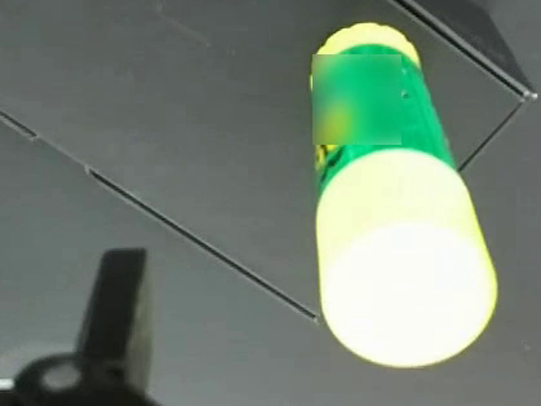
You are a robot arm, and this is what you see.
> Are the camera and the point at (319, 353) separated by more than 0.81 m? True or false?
false
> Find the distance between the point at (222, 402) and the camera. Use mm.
423 mm
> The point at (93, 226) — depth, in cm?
38.3 cm
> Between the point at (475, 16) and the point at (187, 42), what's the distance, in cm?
10.5 cm
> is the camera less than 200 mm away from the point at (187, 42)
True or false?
false
